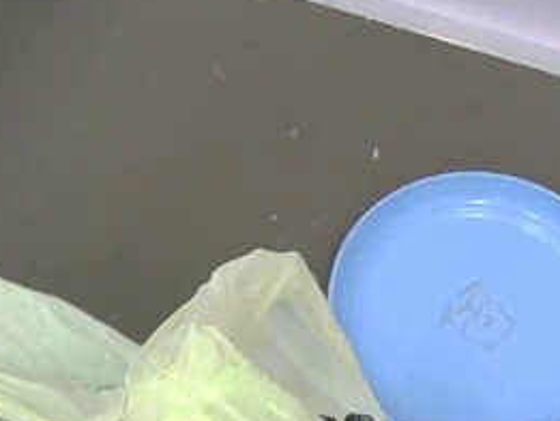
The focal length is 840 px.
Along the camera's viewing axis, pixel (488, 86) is 0.648 meters out.
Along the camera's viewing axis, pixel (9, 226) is 0.605 meters out.
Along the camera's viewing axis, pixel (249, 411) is 0.118 meters out.
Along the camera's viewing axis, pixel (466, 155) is 0.617 meters out.
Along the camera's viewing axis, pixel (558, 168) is 0.608 meters out.
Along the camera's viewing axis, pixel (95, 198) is 0.613 meters out.
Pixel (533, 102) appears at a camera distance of 0.639 meters.
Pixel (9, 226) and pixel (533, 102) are 0.392 meters apart.
